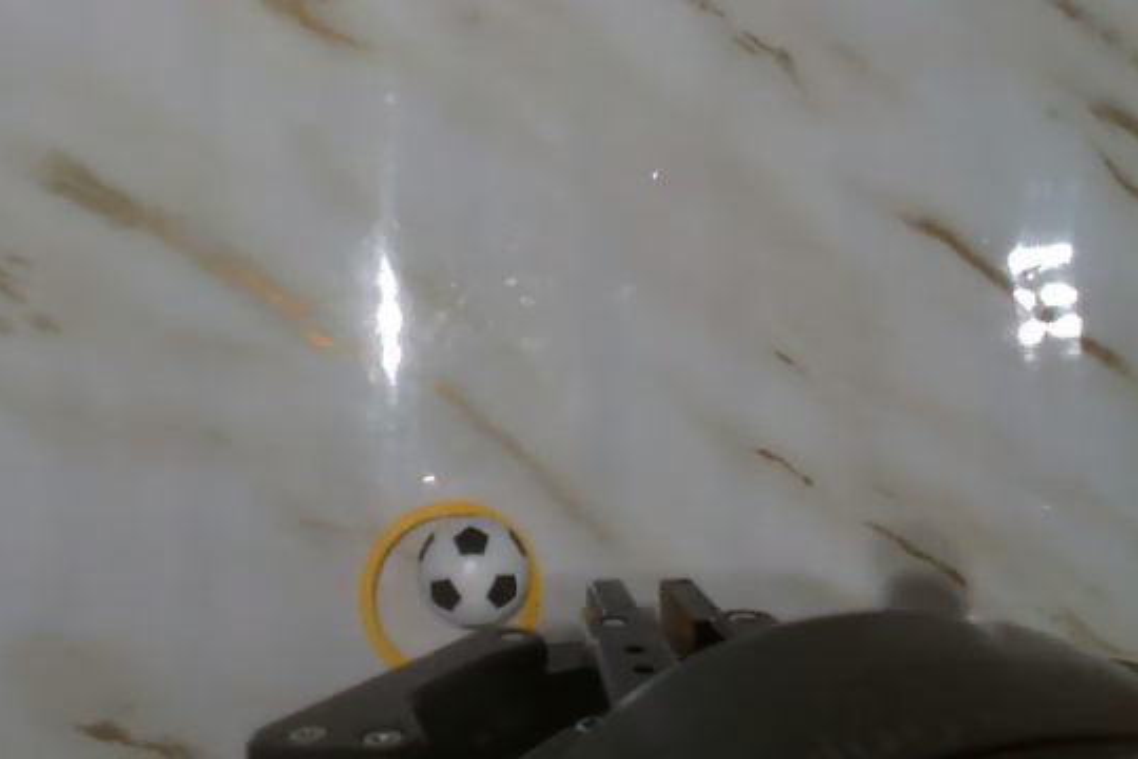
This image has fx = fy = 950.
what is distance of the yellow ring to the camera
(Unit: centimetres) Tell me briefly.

31.4 centimetres or so.

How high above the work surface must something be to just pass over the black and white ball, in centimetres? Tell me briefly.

Its top is 3.4 centimetres up.

